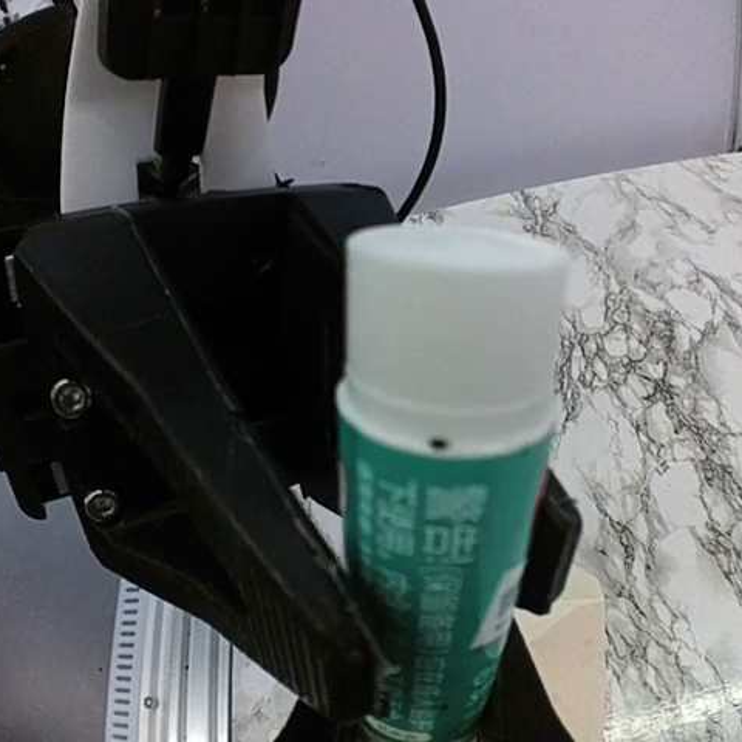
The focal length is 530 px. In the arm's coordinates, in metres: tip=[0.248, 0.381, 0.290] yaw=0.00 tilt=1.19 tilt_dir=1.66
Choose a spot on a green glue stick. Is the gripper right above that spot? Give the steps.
Green glue stick: pixel (450, 464)
Where the gripper would land: (404, 637)
Error right in the picture ~ 0.018 m
Error up in the picture ~ 0.000 m
Picture right, in the arm's axes = (cos(yaw), sin(yaw)) = (cos(0.00), sin(0.00)) = (1.000, 0.000)
Picture up, in the arm's axes = (-sin(yaw), cos(yaw)) = (0.000, 1.000)
Move = error right * picture right + error up * picture up = 0.018 * (1.000, 0.000) + 0.000 * (0.000, 1.000) = (0.018, 0.000) m
Goal = tip + move = (0.248, 0.381) + (0.018, 0.000) = (0.266, 0.381) m
Distance to move = sqrt(0.018**2 + 0.000**2) = 0.018 m
Lined up (within 0.02 m)? 0.018 < 0.02, so yes
